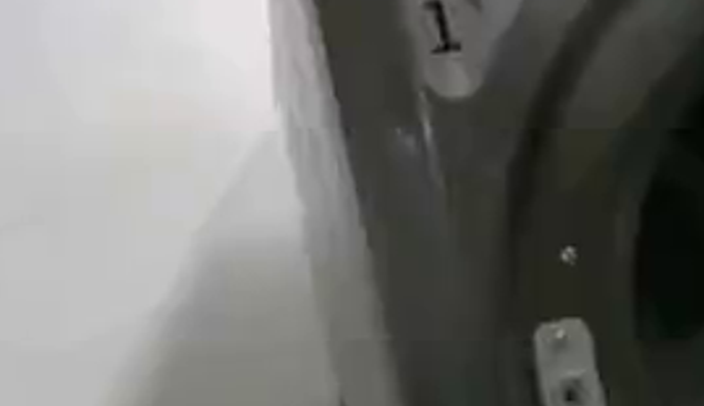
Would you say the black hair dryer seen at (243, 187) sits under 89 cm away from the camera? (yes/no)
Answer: I can't find the black hair dryer in this picture.
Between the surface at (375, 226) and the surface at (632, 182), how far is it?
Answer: 15.3 cm
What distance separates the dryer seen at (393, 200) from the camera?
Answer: 49.8 cm
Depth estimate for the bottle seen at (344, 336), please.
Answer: I can't answer that: there isn't a bottle in the photo.
